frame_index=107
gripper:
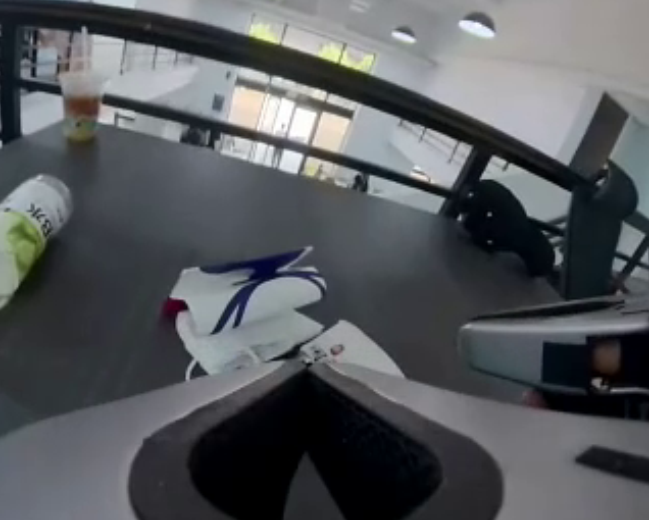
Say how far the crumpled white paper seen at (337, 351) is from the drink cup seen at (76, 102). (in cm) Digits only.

60.7

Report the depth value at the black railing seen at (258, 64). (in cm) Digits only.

62.5

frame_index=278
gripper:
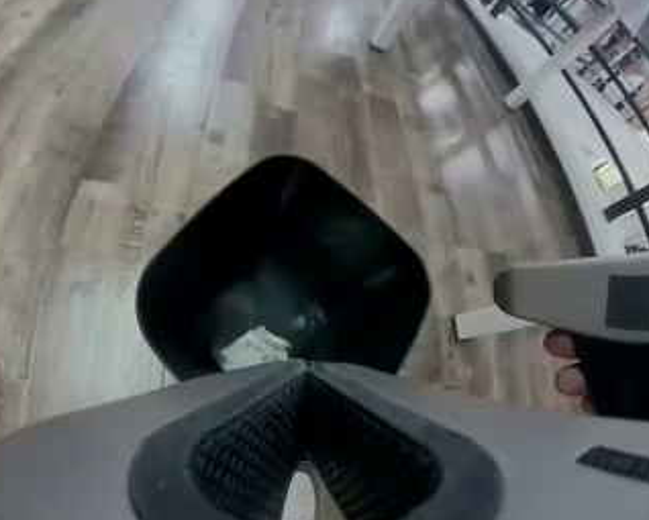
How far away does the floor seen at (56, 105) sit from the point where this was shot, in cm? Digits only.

43.3

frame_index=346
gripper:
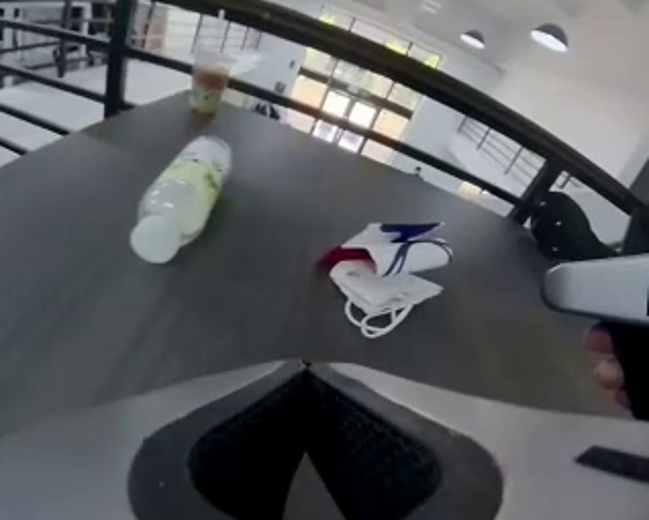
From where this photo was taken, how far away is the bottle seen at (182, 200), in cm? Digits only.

26.5

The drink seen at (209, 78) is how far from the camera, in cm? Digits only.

53.2

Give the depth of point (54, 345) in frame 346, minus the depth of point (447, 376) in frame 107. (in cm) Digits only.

-17.4

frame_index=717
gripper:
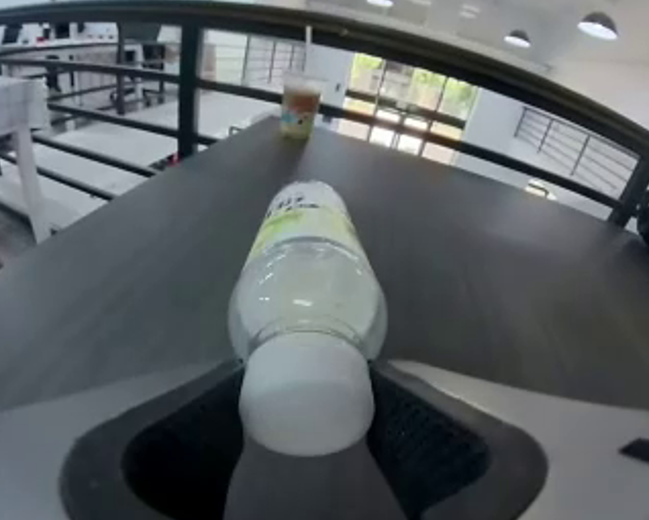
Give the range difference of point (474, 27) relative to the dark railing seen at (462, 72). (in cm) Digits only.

416.6

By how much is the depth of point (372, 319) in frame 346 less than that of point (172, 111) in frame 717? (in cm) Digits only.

244.4

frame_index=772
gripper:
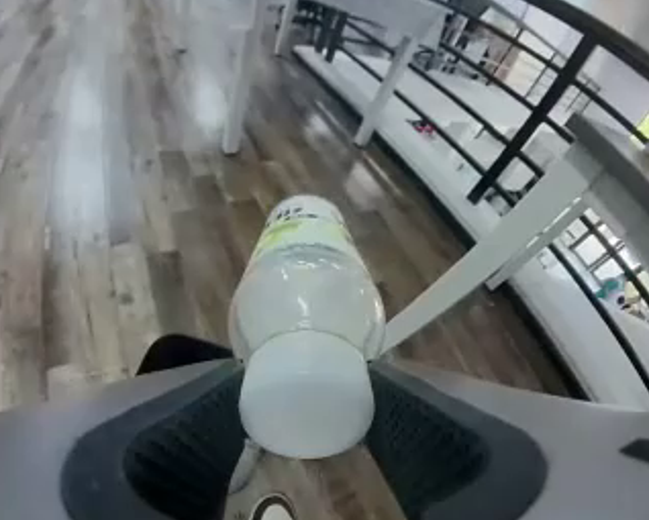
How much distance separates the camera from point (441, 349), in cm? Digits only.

97.5

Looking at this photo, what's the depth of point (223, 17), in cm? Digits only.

211.0

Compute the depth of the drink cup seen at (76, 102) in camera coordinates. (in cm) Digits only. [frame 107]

41.9

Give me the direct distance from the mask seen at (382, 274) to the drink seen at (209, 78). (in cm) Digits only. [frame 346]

53.5

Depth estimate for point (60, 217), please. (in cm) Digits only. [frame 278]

40.1

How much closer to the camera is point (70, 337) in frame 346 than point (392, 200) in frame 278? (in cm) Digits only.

49.8

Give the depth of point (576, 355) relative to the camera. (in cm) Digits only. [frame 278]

12.8

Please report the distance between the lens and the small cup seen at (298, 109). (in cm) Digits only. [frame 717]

54.4

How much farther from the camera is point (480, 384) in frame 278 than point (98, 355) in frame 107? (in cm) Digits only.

40.8

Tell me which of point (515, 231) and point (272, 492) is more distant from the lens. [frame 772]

point (272, 492)

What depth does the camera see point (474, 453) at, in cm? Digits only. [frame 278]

5.6

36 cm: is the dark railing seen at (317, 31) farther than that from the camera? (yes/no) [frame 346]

Yes

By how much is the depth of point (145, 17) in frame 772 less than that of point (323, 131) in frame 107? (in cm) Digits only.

487.0

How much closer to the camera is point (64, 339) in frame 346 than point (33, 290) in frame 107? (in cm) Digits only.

4.6

